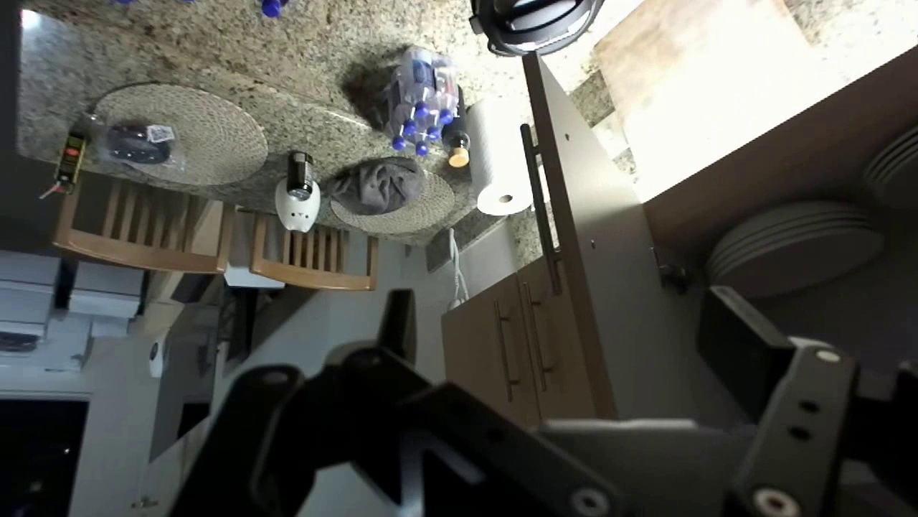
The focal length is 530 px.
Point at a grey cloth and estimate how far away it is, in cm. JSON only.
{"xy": [381, 185], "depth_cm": 145.3}
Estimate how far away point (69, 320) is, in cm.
390.3
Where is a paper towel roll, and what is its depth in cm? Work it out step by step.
Location: (502, 191)
Edges: (488, 98), (506, 215)
Size in the image = sqrt((506 - 488)^2 + (215 - 98)^2) = 118 px
Physical size ≈ 32.0 cm
Distance = focal length * physical size / size in the image = 530 * 32.0 / 118 = 143.7 cm
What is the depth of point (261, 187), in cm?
151.2
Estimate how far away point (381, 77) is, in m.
1.318
